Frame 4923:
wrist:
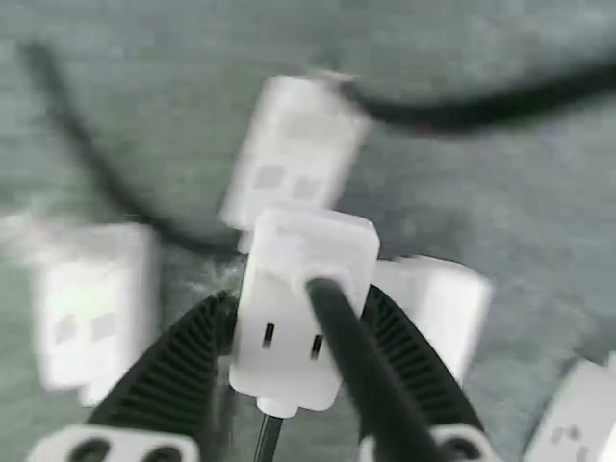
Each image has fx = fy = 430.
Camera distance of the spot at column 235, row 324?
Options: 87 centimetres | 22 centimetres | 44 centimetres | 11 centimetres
11 centimetres
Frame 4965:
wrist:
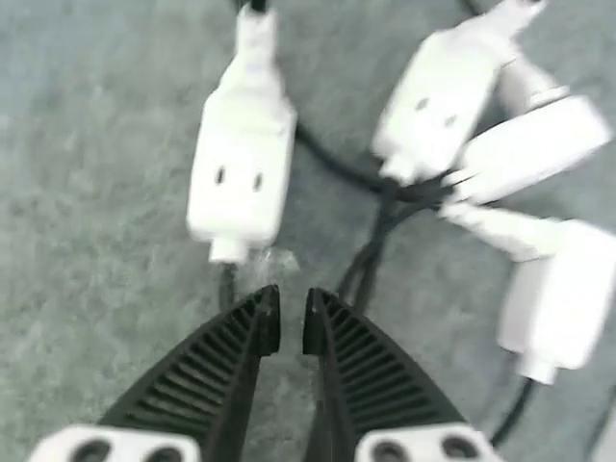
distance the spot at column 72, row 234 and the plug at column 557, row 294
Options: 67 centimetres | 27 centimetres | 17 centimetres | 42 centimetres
17 centimetres
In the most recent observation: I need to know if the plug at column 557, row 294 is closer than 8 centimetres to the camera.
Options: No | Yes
No
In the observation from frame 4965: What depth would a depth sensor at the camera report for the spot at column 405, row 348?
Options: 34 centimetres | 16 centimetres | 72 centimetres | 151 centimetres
16 centimetres
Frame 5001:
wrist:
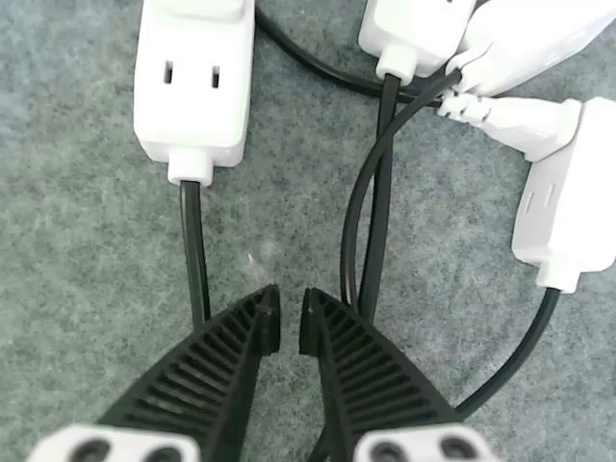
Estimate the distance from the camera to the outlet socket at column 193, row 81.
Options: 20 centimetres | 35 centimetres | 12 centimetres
12 centimetres
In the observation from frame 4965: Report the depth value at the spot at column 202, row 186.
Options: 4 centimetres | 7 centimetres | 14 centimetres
14 centimetres
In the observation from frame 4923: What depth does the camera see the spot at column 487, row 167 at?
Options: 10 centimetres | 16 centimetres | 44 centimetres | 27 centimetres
16 centimetres
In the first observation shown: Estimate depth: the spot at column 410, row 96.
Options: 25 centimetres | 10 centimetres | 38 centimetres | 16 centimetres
16 centimetres
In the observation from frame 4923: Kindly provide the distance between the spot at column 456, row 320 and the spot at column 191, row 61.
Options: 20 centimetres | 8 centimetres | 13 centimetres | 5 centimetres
13 centimetres
